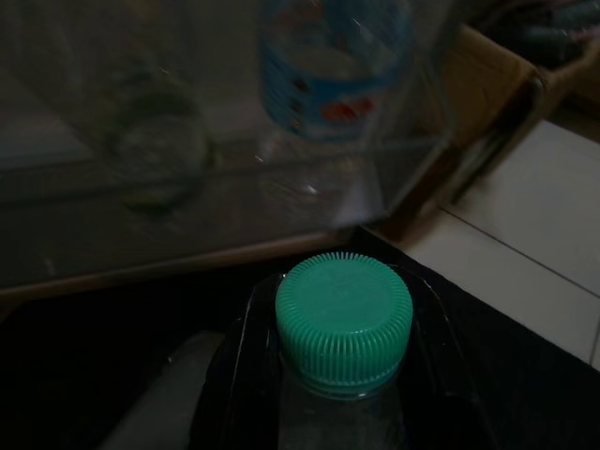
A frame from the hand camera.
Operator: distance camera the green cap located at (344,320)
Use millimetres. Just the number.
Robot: 68
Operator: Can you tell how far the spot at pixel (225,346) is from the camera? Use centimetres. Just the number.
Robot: 7.4
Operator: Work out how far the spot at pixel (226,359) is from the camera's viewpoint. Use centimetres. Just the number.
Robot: 7.0
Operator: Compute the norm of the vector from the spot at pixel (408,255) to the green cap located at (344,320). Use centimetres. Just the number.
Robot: 26.8
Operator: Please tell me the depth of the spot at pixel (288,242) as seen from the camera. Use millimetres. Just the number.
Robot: 309
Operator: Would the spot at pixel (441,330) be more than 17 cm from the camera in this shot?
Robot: No.
